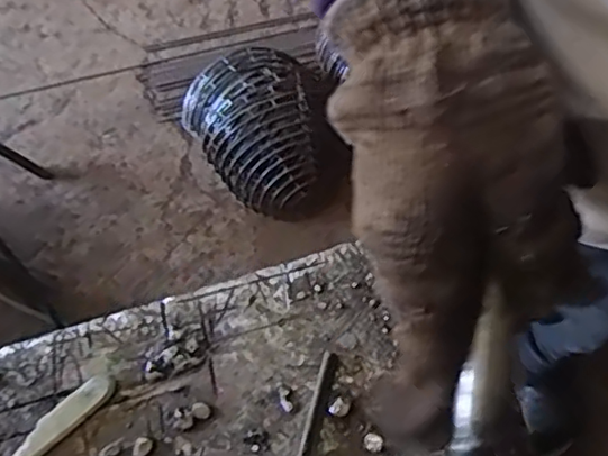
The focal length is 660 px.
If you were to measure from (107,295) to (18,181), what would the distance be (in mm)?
367

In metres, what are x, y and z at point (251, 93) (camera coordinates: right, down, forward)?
(-0.088, -0.262, 1.365)

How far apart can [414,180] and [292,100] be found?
1.166 metres

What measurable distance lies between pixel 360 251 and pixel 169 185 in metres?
1.217

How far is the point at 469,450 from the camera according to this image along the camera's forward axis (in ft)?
0.743

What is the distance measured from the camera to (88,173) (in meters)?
1.574

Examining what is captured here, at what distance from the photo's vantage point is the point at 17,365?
1.135 ft

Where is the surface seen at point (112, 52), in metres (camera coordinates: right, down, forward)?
(-0.413, -0.406, 1.704)

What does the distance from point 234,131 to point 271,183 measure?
0.395 feet

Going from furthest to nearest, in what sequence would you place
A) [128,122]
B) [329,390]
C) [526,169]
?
[128,122] → [329,390] → [526,169]

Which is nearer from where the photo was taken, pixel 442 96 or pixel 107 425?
pixel 442 96

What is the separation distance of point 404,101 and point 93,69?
159.1 centimetres

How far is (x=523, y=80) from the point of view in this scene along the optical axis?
20.6cm

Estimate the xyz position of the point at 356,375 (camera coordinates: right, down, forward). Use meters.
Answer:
(0.025, 0.066, 0.297)

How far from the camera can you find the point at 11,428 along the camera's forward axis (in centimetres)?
33.5

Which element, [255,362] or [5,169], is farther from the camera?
[5,169]

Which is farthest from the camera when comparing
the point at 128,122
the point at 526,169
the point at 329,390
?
the point at 128,122

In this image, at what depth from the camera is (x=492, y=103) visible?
0.665 ft

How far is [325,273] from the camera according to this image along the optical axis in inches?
12.57

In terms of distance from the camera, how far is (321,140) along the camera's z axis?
1330mm

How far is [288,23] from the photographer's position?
1.645 m

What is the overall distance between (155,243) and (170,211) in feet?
0.229

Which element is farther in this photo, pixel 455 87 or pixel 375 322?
pixel 375 322
